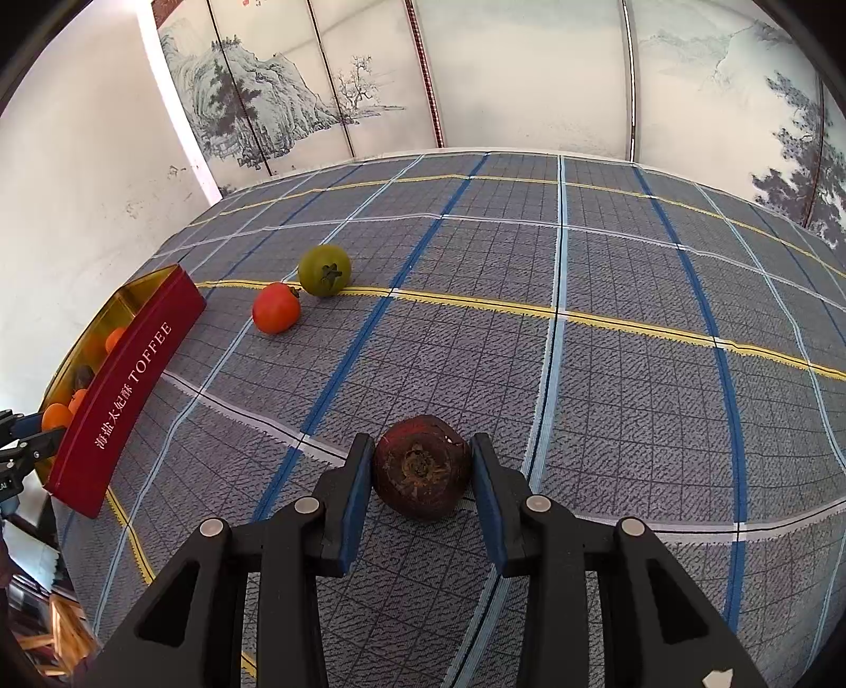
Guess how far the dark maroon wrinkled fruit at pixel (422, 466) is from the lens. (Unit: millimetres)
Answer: 104 millimetres
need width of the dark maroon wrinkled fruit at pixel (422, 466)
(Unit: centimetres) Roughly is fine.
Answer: 4 centimetres
